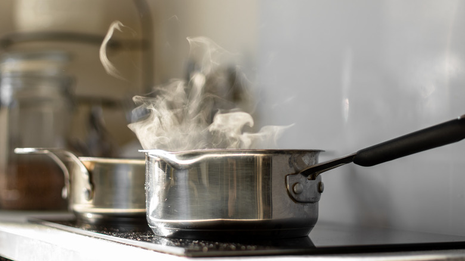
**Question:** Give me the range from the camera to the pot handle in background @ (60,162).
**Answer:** About 101.4 centimeters

